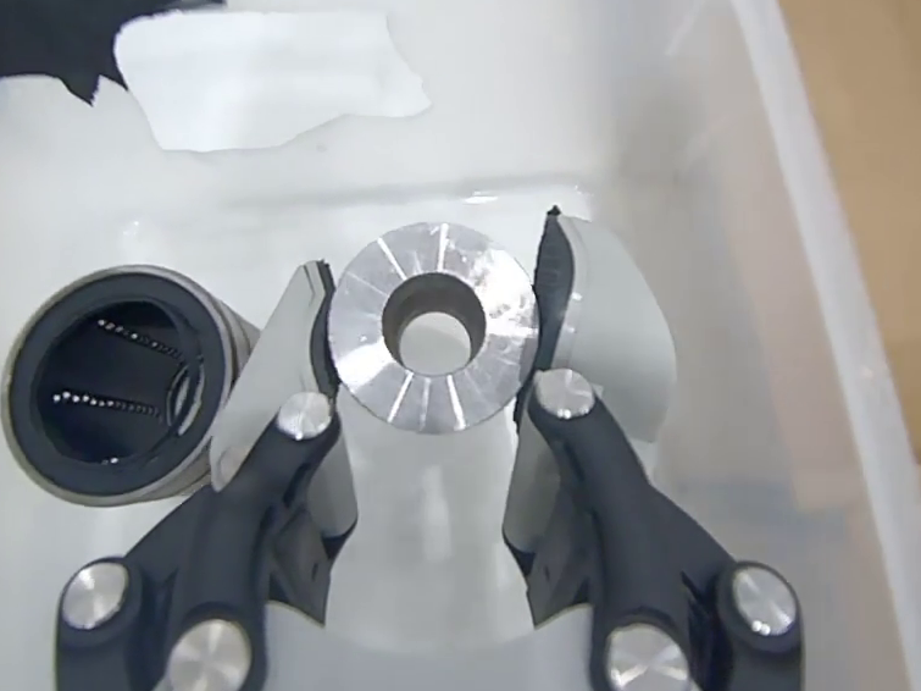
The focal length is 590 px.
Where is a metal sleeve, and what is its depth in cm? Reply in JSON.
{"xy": [110, 388], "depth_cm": 13.7}
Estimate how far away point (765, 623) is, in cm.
6.5
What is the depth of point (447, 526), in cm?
17.9
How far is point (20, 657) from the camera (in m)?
0.165
